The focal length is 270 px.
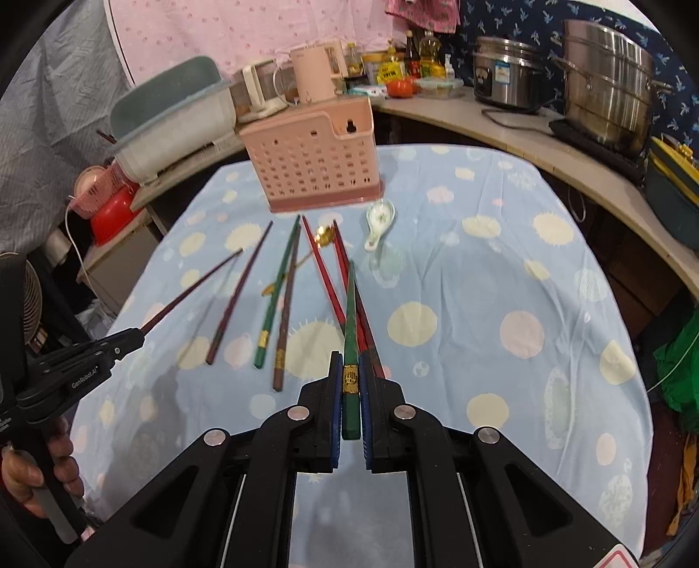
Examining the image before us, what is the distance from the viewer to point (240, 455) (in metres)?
0.06

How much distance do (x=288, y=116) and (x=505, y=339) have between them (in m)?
0.41

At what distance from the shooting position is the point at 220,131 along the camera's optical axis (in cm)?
62.1

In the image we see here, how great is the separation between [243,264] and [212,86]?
0.59 metres

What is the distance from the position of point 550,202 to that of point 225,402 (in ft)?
1.61

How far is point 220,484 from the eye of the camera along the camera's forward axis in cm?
4.7

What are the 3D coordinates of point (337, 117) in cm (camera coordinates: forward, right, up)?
(33.6, -2.0, 25.9)

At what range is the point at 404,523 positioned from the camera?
0.14 m

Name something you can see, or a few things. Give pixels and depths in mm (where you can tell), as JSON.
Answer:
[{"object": "green chopstick", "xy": [350, 315]}, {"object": "holder", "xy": [315, 166], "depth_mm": 347}]

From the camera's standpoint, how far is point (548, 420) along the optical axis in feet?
0.52

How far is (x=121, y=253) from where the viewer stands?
0.60 metres

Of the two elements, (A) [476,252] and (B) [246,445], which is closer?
(B) [246,445]

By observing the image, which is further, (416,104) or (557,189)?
(416,104)

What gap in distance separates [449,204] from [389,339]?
22.4 cm

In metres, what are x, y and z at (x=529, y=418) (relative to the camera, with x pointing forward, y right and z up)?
(0.164, 0.141, -0.099)

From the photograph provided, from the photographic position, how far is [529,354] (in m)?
0.20

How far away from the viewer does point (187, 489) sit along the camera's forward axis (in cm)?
4.3
